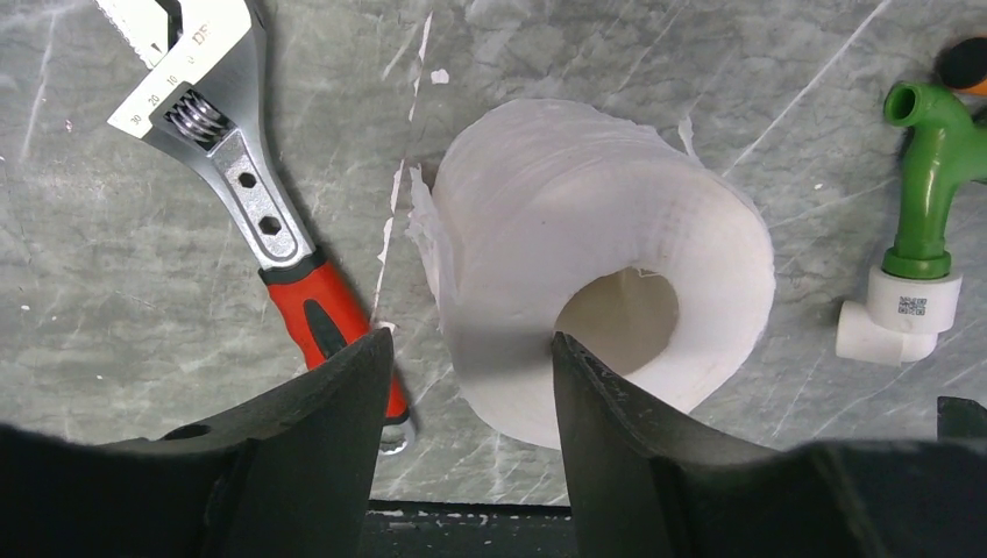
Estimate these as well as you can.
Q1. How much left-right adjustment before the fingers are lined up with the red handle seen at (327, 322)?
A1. 7.1 cm to the left

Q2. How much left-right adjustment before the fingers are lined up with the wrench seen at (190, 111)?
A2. 10.6 cm to the left

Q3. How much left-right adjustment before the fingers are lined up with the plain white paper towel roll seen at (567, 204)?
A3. 2.5 cm to the right

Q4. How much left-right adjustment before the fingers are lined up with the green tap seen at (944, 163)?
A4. 22.0 cm to the right

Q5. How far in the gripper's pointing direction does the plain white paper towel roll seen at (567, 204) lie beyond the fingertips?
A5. 1.6 cm

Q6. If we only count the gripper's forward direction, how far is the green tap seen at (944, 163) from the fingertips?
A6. 11.4 cm

